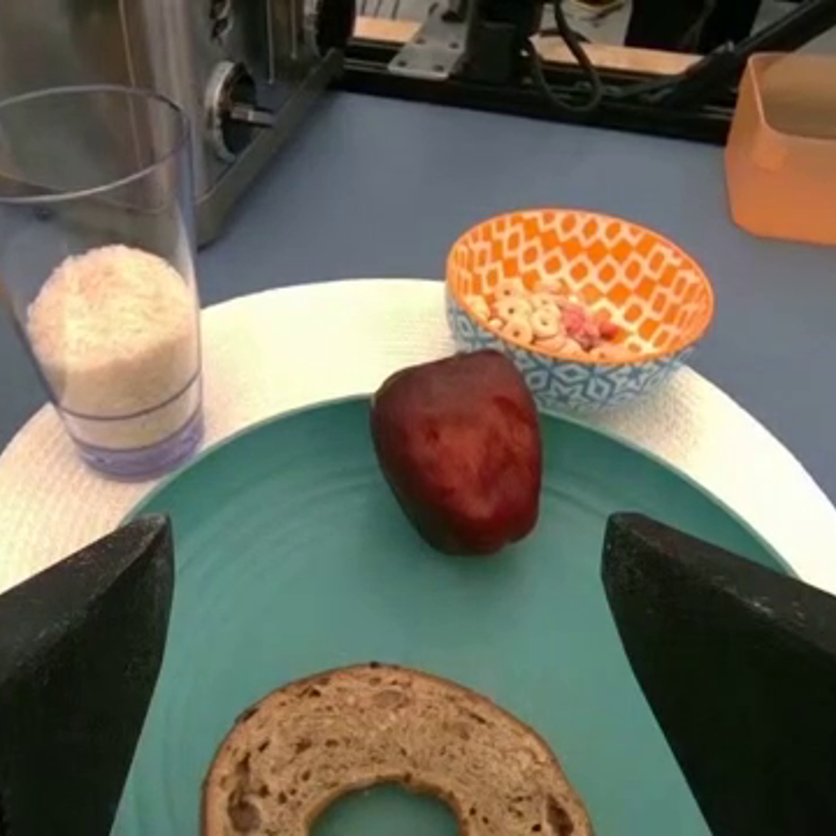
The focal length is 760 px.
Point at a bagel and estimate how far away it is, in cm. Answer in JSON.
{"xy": [391, 755], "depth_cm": 22.5}
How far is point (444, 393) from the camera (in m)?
0.269
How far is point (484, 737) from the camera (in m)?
0.227
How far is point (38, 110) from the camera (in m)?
0.280
